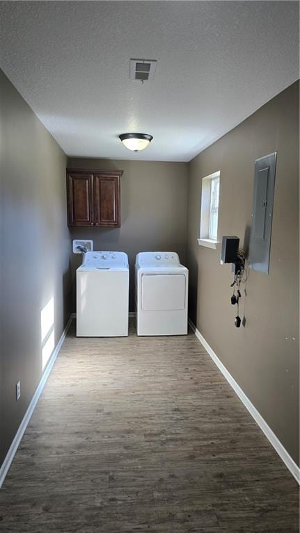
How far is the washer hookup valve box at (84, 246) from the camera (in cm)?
463.3
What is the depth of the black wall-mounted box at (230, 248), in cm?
256.8
